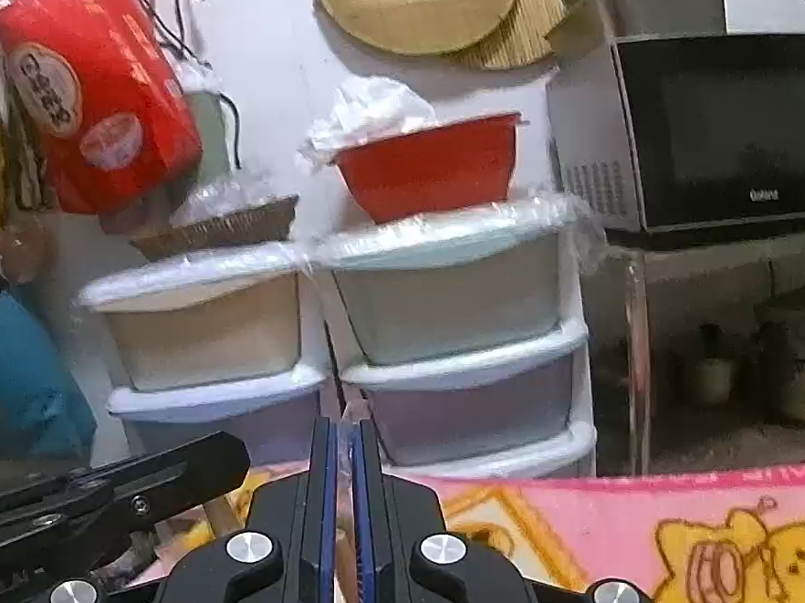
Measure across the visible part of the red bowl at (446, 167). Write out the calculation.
True size ≈ 24.0 cm
Edge pixels: (347, 188), (515, 153)
Apparent size = √((515 − 347)² + (188 − 153)²) = 172 px
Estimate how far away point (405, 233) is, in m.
0.676
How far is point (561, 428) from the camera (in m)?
0.752
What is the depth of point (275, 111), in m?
1.007
